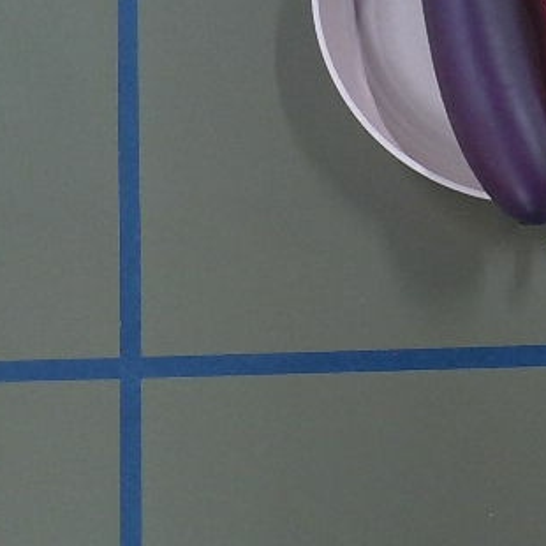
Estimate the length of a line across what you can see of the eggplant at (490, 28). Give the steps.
Actual span ≈ 4.0 cm
Endpoints: (430, 43), (524, 21)
Apparent span = √((524 - 430)² + (43 - 21)²) = 97 px
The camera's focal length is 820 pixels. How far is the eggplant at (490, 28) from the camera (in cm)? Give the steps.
Distance = focal length · actual span / apparent span = 820 · 4.0 / 97 = 33.8 cm
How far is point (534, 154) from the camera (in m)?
0.33
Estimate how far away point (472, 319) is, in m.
0.38
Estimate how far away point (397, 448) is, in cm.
37.7
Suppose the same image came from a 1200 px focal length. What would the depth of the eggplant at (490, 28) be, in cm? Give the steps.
Distance = focal length · actual span / apparent span = 1200 · 4.0 / 97 = 49.5 cm
